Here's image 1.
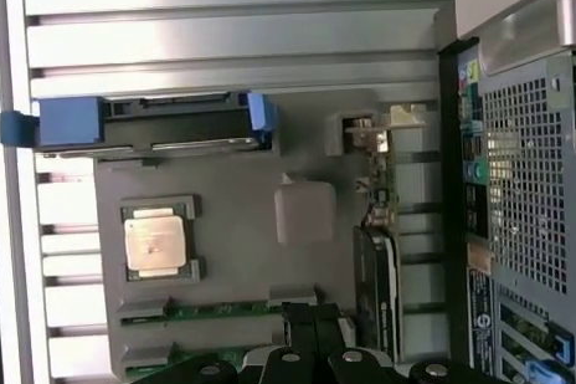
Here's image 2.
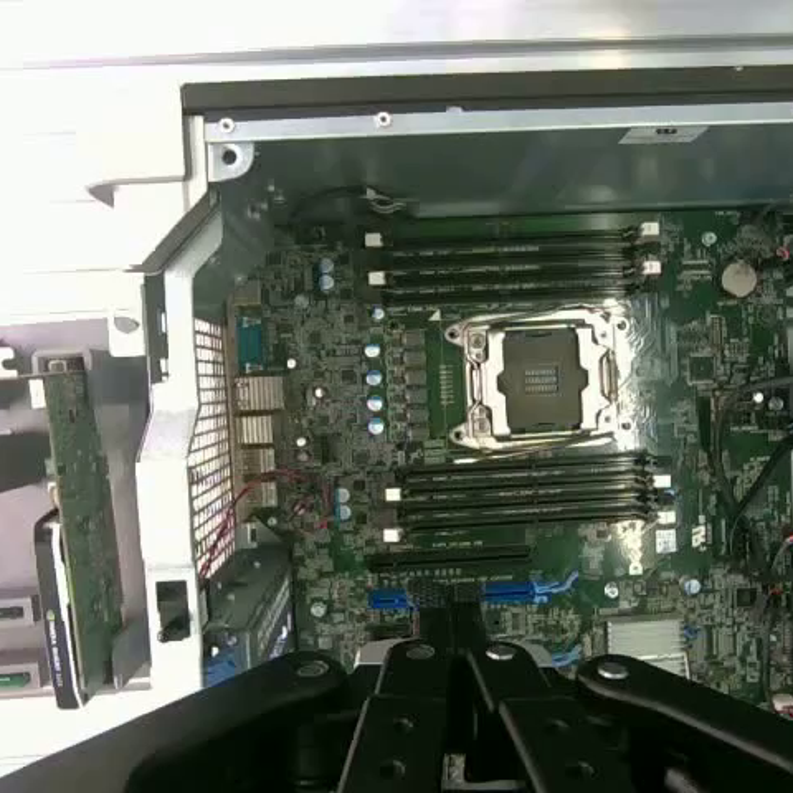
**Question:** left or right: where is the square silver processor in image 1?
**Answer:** left

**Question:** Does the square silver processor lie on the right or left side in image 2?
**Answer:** right

